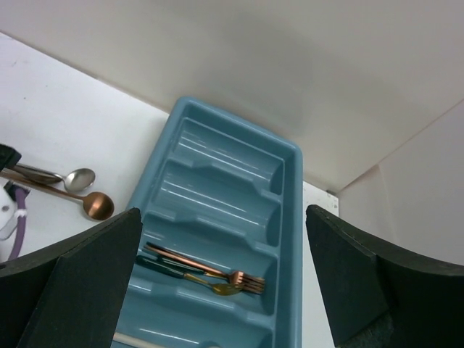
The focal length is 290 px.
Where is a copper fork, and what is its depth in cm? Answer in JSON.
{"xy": [254, 284], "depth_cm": 50.0}
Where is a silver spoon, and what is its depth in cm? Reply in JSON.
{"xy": [80, 179], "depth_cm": 48.8}
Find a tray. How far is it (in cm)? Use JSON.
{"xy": [218, 192], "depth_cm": 57.2}
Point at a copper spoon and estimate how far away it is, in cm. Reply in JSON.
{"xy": [97, 203], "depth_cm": 48.3}
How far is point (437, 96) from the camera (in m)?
0.513
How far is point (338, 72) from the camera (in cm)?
52.4
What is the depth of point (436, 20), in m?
0.429
